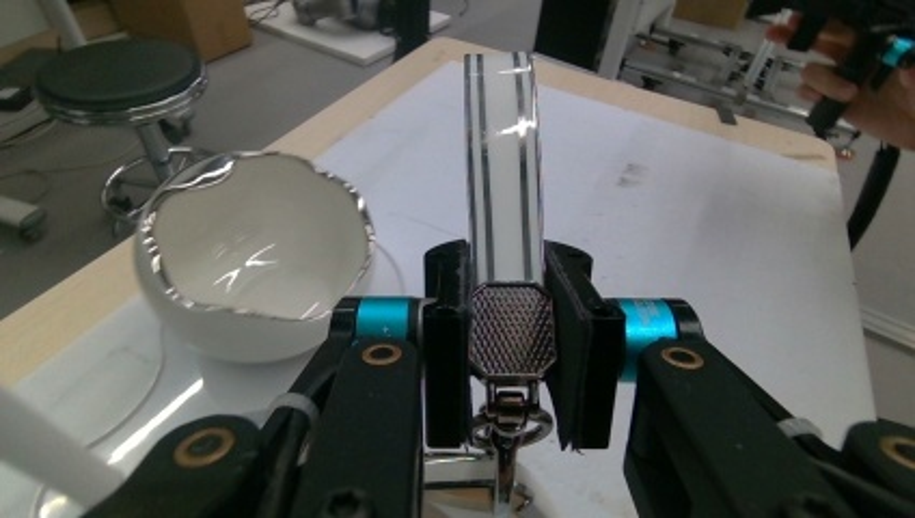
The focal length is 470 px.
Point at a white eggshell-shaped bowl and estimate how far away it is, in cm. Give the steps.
Pixel: (255, 234)
Edges: (198, 348), (300, 158)
Size in the image = √((300 − 198)² + (348 − 158)²) = 216 px
Physical size ≈ 13.4 cm
Distance from the camera = focal length × physical size / size in the image = 470 × 13.4 / 216 = 29.2 cm
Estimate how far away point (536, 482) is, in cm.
27.1
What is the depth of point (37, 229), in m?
1.248
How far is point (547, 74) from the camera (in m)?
0.669
